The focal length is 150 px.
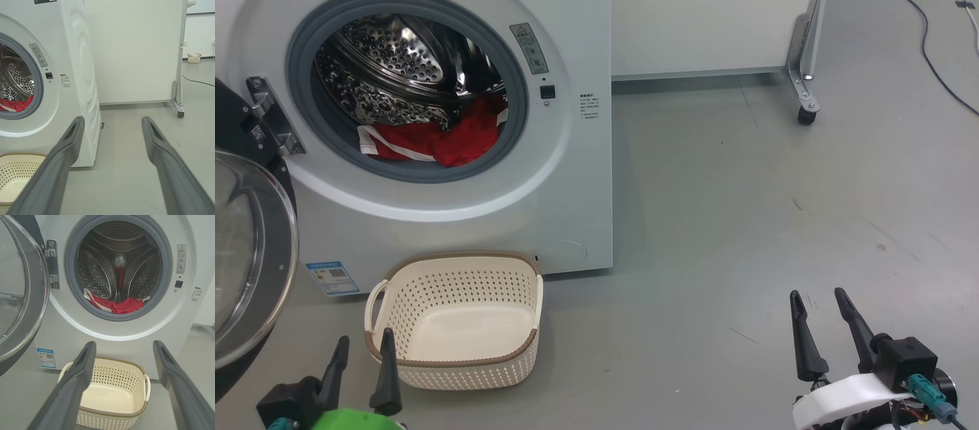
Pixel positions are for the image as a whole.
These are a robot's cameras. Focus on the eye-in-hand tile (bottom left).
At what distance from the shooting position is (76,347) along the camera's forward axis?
22.78 inches

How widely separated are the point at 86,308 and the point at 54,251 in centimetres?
19.2

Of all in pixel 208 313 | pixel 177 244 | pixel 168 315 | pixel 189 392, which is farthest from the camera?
pixel 208 313

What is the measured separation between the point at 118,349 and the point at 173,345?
21.4 centimetres

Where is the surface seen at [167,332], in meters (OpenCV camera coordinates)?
(0.224, 0.035, 0.516)

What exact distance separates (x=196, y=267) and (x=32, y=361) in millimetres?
765

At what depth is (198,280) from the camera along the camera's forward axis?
16.76 inches

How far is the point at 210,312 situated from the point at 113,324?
3.036 feet

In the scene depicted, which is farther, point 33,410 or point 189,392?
point 33,410

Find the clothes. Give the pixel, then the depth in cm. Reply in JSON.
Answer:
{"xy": [117, 304], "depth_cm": 57.2}

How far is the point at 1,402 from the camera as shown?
52.9cm

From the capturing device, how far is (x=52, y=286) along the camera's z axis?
49.5 centimetres

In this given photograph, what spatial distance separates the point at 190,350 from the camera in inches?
36.08

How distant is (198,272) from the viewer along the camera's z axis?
0.415 m

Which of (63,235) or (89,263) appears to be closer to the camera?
(63,235)

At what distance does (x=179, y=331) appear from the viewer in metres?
0.511

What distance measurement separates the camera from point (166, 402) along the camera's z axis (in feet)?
1.876

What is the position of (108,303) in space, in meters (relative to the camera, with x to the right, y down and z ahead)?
(0.007, -0.073, 0.569)
